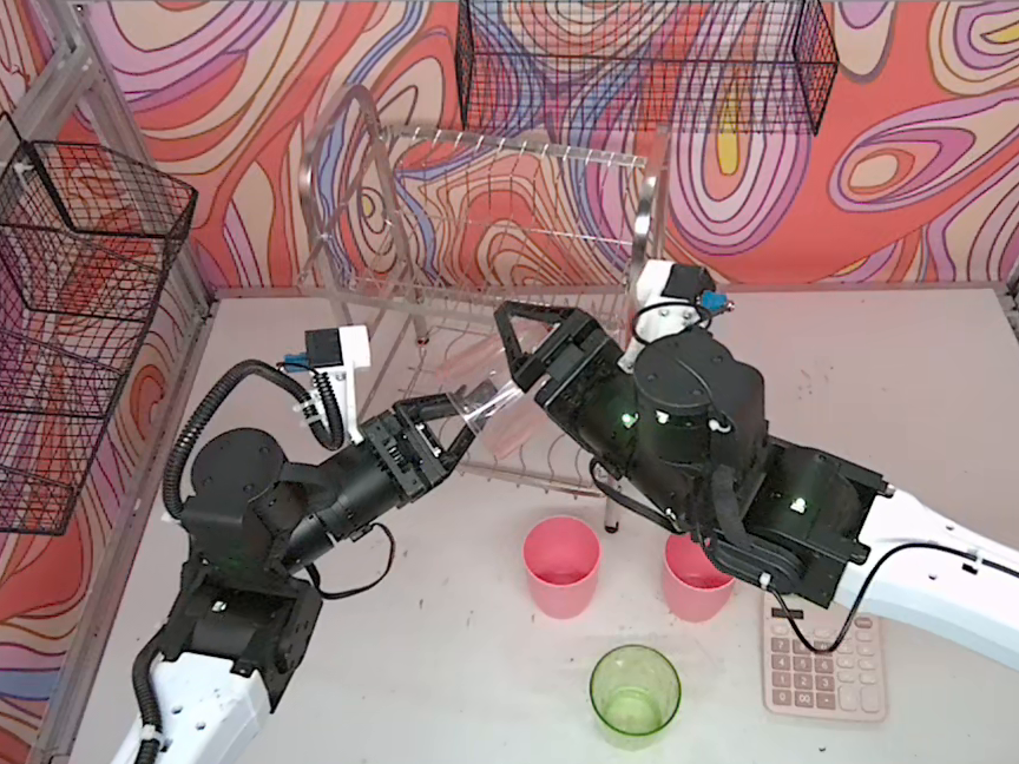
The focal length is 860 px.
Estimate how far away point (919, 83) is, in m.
1.055
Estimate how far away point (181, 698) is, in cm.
50.6
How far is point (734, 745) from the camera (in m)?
0.843
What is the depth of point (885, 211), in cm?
117.7
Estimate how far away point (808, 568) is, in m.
0.490
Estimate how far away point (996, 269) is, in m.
1.288
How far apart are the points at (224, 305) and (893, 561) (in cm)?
105.1
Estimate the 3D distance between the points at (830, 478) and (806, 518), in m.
0.034
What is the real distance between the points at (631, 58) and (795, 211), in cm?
32.7
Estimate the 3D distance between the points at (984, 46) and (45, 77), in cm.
105.2
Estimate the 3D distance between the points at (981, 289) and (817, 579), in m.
0.948
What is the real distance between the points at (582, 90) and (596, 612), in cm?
61.7
